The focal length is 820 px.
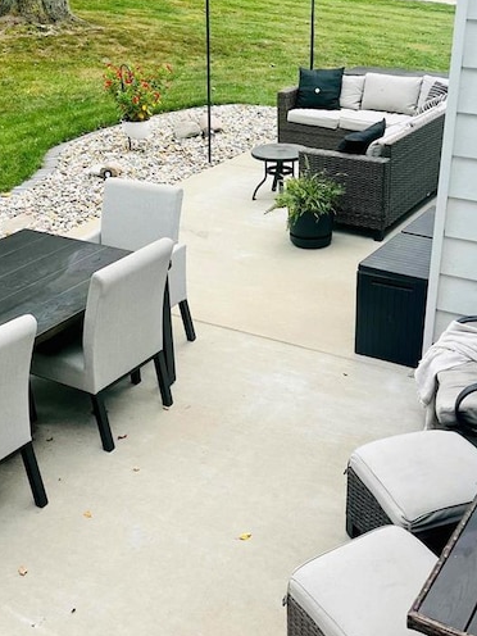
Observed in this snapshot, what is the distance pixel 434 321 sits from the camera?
4.44 meters

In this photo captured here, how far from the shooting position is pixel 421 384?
3942 mm

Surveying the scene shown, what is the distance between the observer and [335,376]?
471 centimetres

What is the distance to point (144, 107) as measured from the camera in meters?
8.73

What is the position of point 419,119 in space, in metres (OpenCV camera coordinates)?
(1.55, -1.69, 6.99)

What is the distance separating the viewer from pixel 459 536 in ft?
7.89

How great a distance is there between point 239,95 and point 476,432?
27.3 ft

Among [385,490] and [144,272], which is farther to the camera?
[144,272]

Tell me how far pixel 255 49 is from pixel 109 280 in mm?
11104

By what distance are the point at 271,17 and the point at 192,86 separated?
5470mm

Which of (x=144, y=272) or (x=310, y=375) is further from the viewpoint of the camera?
(x=310, y=375)

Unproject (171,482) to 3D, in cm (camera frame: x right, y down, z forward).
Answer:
(-32, 78, 389)

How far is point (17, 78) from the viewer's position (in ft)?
38.5

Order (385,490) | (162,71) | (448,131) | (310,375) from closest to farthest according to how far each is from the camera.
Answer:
(385,490)
(448,131)
(310,375)
(162,71)

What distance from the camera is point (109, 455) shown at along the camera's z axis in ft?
13.5

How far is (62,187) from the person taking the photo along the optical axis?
796cm

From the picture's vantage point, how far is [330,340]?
510 centimetres

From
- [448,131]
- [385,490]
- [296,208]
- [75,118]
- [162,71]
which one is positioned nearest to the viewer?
[385,490]

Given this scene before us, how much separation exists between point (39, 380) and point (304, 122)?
4301mm

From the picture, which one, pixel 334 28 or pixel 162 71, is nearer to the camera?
pixel 162 71

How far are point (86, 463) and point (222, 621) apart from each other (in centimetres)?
126

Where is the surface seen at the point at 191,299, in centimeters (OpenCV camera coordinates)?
(-32, -13, 569)

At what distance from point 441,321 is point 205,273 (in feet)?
7.03
